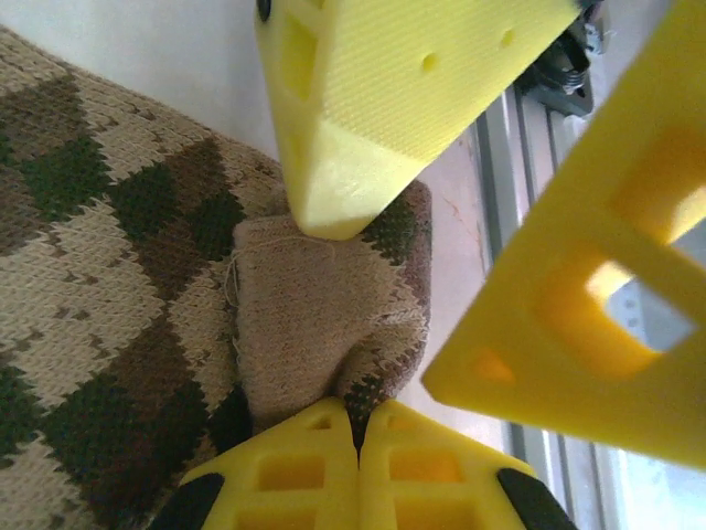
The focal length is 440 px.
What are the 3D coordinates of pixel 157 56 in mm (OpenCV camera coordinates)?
(-44, -46, 96)

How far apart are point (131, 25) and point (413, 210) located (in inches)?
2.86

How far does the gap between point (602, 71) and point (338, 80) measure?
298mm

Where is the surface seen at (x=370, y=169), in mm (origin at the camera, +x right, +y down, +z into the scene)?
(3, -16, 76)

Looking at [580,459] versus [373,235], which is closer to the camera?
[373,235]

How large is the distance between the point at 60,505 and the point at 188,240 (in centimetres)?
4.8

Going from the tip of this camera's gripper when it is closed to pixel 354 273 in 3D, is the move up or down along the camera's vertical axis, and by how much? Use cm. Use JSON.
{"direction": "up", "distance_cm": 3.3}

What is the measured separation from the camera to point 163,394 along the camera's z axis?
0.078m

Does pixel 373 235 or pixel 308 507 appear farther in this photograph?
pixel 373 235

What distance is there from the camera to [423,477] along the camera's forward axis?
0.239ft

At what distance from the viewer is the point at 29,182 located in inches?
2.77

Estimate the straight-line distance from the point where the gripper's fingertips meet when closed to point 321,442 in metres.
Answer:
0.022

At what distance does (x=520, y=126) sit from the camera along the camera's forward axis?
0.204 metres

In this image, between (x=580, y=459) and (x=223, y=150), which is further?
(x=580, y=459)

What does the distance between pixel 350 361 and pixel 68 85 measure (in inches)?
2.88

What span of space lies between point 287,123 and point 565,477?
0.187 meters

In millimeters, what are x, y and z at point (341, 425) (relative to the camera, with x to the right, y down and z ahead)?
(-2, 29, 79)

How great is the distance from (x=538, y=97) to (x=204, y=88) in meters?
0.179

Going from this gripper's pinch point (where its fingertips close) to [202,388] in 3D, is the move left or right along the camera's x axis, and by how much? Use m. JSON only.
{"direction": "left", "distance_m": 0.030}

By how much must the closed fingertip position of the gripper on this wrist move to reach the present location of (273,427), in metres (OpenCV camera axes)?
(-0.016, -0.005, -0.016)

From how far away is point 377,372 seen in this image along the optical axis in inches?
3.41

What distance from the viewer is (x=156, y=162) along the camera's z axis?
3.32 inches

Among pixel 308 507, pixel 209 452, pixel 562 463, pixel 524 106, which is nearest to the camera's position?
pixel 308 507

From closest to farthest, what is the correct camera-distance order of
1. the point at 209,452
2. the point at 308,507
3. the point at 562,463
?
the point at 308,507 → the point at 209,452 → the point at 562,463

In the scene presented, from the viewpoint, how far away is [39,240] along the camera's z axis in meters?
0.070

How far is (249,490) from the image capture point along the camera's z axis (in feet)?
0.197

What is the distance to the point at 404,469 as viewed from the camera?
0.072m
